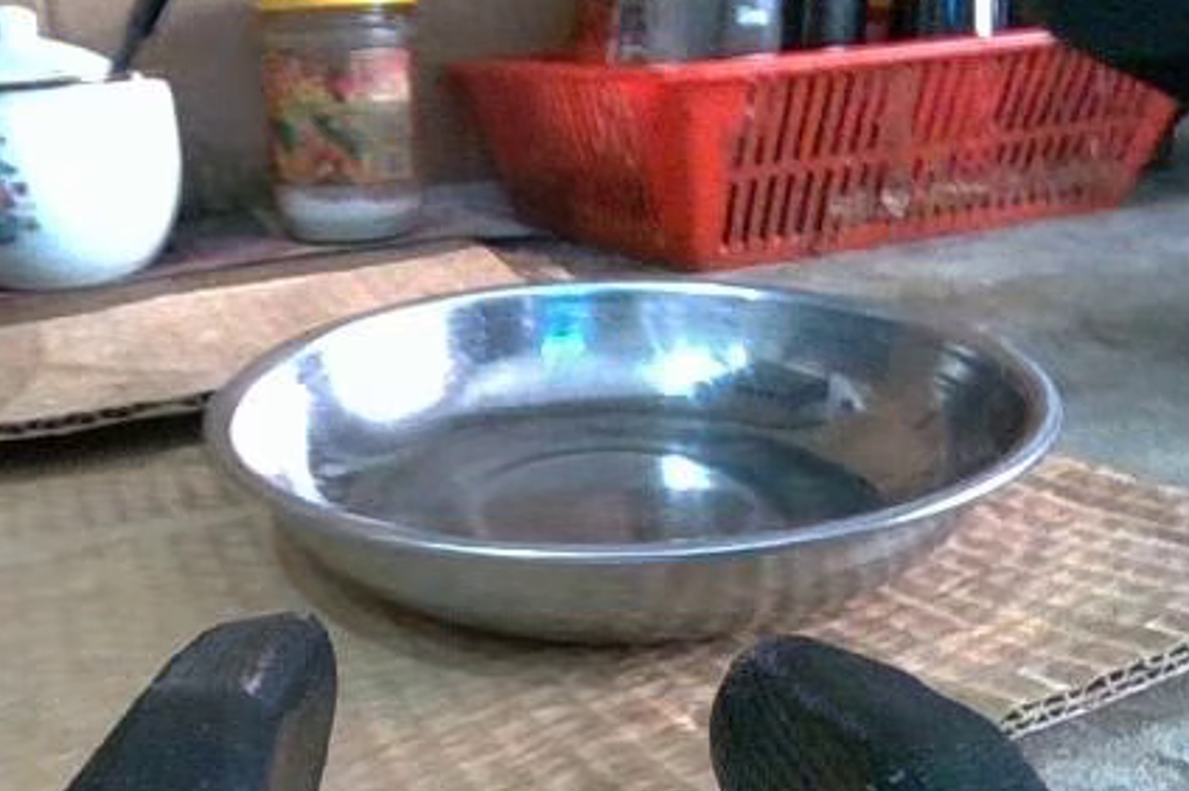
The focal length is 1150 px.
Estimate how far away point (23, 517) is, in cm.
25.9
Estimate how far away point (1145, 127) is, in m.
0.525
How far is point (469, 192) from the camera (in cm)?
61.5
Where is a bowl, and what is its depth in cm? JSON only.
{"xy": [593, 464], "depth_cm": 26.6}
